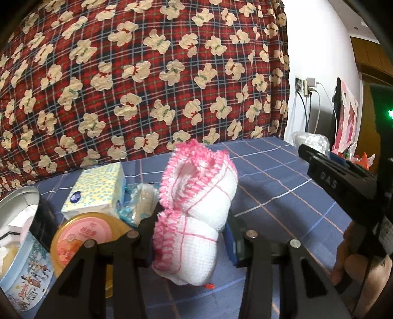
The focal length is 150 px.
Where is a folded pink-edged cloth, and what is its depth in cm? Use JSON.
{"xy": [194, 215], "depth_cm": 8.6}
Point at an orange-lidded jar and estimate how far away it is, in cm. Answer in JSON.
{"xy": [83, 236], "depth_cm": 11.9}
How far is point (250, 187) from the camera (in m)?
0.279
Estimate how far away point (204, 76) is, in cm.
38.7
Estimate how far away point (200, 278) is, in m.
0.070
